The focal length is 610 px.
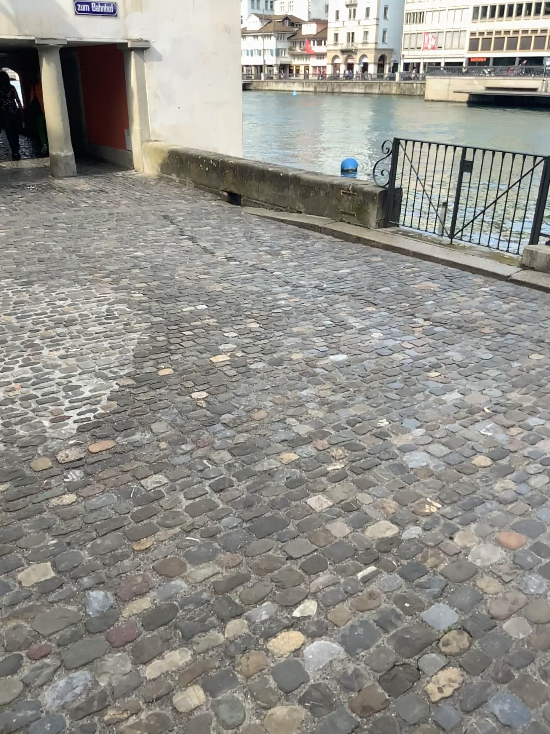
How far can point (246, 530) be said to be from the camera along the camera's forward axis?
2.30 metres

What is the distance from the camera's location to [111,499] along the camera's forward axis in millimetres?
2455

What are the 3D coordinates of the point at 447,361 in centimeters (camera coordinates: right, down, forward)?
(109, 1, 384)

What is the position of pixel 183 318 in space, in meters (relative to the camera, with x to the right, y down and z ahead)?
(-0.66, -0.30, 4.44)

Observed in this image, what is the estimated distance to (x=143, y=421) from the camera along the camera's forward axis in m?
3.03

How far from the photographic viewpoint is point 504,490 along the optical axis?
2549mm

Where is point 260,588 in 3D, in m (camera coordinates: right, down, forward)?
(-0.04, 0.76, 2.03)

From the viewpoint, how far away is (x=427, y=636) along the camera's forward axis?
184cm

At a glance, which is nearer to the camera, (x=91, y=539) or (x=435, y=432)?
(x=91, y=539)

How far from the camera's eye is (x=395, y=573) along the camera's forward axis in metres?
2.10

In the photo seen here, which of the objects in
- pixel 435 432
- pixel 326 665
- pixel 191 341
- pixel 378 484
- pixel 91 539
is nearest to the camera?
pixel 326 665

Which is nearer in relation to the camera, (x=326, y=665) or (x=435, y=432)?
(x=326, y=665)

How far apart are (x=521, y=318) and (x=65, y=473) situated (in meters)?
3.59

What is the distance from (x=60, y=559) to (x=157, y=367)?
64.6 inches

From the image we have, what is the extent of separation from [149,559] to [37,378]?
1.71 meters

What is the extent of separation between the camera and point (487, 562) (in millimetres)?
2148

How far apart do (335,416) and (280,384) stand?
46 cm

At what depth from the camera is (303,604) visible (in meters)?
1.96

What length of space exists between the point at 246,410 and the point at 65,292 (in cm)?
242

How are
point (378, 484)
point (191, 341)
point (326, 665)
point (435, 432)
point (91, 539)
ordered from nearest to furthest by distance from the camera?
point (326, 665) < point (91, 539) < point (378, 484) < point (435, 432) < point (191, 341)

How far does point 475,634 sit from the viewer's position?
185 centimetres

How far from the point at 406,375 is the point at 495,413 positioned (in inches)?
23.6

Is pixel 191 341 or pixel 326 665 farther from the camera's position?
pixel 191 341
